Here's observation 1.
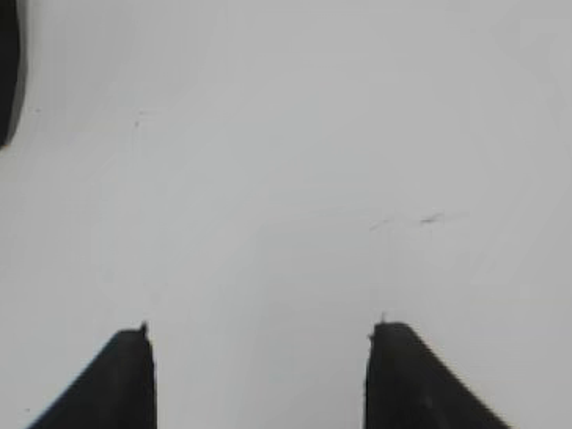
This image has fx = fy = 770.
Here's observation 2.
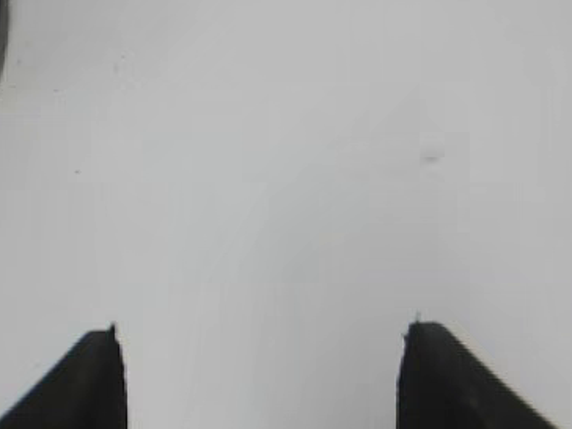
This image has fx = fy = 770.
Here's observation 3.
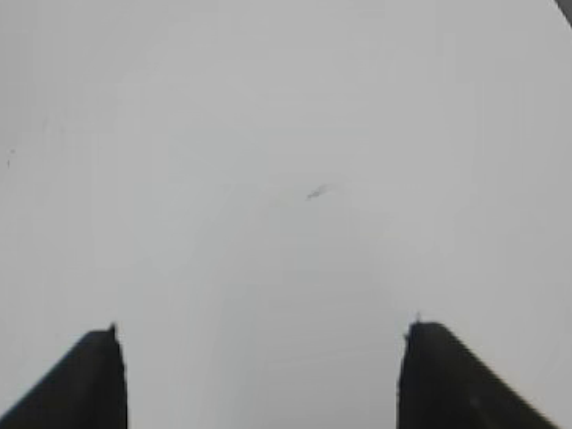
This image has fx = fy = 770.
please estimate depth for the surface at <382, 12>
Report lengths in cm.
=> 45.9 cm
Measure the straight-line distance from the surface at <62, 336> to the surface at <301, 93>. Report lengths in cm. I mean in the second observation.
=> 16.5 cm
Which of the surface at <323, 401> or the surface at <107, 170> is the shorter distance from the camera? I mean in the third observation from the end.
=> the surface at <323, 401>
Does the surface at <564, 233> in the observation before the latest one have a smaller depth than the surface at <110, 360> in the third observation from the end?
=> no
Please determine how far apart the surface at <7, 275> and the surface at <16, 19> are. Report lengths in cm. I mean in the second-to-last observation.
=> 15.1 cm
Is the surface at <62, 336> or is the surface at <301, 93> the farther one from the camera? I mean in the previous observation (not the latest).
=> the surface at <301, 93>
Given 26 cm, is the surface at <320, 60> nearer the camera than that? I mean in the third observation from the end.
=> no
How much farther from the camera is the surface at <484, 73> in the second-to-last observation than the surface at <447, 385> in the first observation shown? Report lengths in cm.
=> 29.6 cm
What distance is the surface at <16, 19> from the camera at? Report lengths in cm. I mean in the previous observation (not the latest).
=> 41.7 cm
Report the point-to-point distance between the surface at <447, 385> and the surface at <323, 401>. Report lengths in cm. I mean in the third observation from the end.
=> 24.4 cm
